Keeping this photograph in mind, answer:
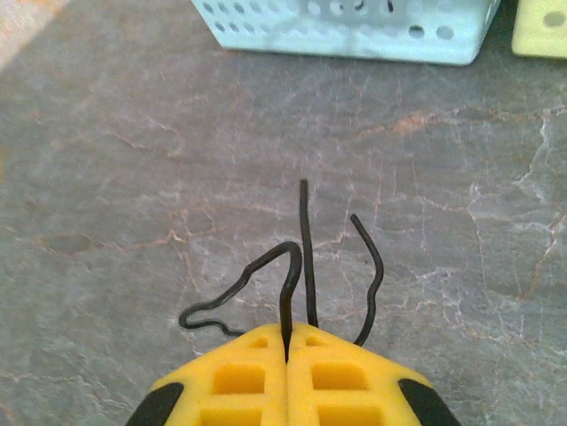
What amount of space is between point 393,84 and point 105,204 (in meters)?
0.210

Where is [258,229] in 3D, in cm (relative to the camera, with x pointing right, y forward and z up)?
(-1.4, 19.2, -0.9)

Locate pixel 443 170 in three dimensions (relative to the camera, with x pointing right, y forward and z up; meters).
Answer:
(0.078, 0.168, 0.021)

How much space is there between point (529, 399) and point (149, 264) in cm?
19.0

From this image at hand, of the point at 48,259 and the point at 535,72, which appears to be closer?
the point at 535,72

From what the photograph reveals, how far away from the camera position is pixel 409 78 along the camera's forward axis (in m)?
0.202

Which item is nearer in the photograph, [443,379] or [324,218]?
[443,379]

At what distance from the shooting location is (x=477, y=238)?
148 mm

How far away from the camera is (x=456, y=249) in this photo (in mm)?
149

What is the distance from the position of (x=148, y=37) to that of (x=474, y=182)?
33.8 cm

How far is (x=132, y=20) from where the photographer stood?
15.16 inches

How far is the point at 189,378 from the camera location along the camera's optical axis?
0.218 ft

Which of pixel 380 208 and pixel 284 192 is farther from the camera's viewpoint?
pixel 284 192

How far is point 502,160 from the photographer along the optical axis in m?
0.160

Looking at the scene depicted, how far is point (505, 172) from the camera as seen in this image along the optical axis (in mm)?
156

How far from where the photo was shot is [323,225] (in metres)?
0.178

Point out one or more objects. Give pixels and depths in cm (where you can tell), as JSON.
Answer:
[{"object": "thin black matt wire", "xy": [306, 239]}, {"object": "smooth grey marbled tabletop", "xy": [114, 159], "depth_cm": 27.2}]

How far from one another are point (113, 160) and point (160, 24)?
6.84 inches
